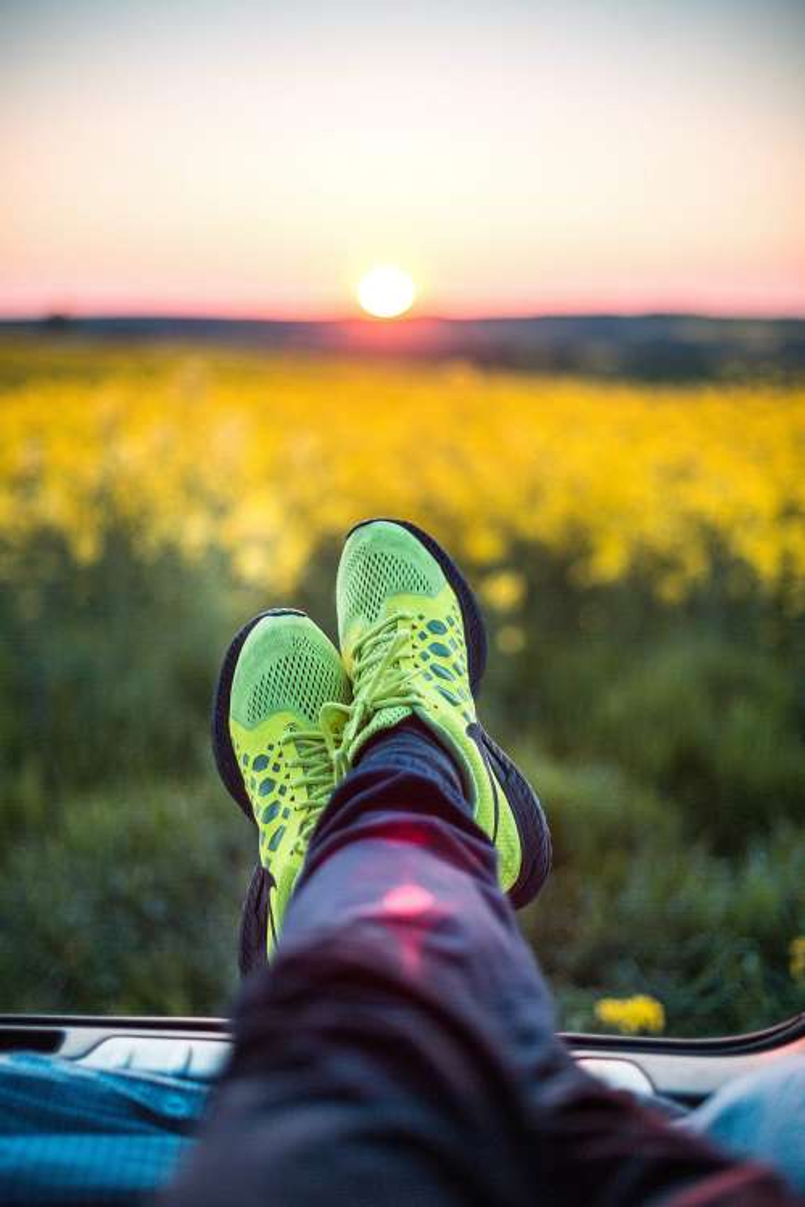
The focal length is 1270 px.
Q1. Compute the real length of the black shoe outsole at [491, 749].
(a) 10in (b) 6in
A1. a

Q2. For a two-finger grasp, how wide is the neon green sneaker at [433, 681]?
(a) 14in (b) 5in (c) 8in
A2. b

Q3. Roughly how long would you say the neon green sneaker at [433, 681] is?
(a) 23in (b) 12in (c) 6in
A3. b

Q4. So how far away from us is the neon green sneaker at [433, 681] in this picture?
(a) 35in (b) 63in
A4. a

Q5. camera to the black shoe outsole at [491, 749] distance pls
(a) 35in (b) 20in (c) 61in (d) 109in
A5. a

